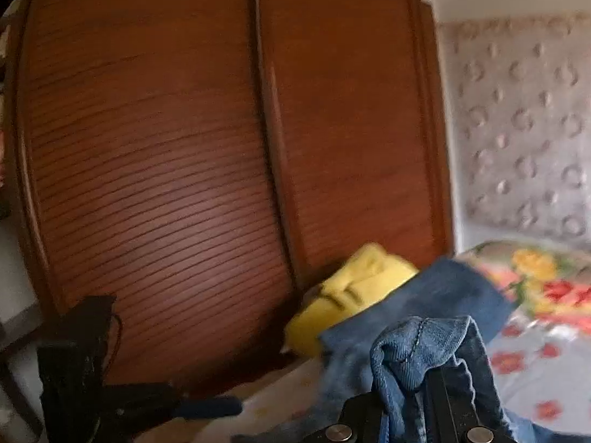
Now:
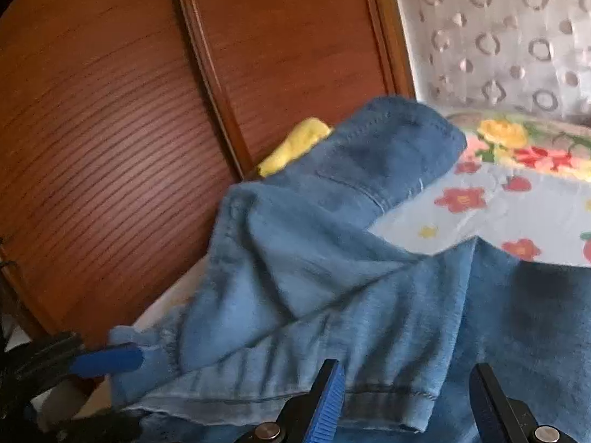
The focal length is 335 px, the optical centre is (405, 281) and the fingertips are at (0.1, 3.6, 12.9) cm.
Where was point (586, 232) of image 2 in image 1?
out of view
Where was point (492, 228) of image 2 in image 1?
[528, 391]
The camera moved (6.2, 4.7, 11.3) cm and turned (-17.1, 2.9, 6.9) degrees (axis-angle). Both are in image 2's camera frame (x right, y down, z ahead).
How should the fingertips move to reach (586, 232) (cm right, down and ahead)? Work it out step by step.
Same point in image 1: out of view, so can't triangulate
Depth ~ 27.2 cm
Right of the camera ~ 16.6 cm
Down from the camera ~ -4.5 cm
From the fingertips = (right, down, depth) - fingertips = (16.6, -4.5, 27.2) - (0.1, 3.6, 12.9) = (16.5, -8.1, 14.3) cm
Is that point where the fingertips would close? no
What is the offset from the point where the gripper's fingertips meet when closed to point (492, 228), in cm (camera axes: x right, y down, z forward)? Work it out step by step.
Same point in image 1: (528, 391)
Lens distortion: too large to triangulate
Depth ~ 29.9 cm
Right of the camera ~ 8.0 cm
Down from the camera ~ -4.9 cm
From the fingertips = (right, down, depth) - fingertips = (8.0, -4.9, 29.9) - (0.1, 3.6, 12.9) = (7.9, -8.5, 17.0) cm
Is that point where the fingertips would close? no
